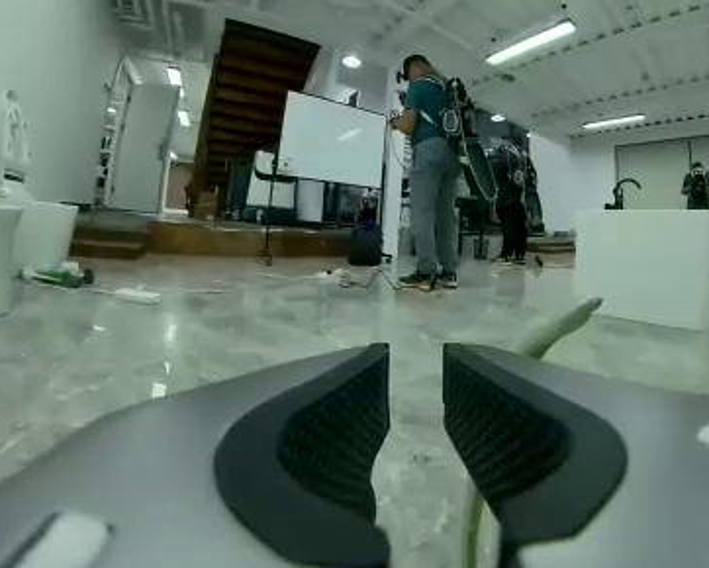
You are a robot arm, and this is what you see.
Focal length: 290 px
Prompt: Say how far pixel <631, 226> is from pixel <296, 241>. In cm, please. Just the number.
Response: 286

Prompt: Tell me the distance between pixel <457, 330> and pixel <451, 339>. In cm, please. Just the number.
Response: 12

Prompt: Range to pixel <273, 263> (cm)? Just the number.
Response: 264

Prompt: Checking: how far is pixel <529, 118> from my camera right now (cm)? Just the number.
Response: 422

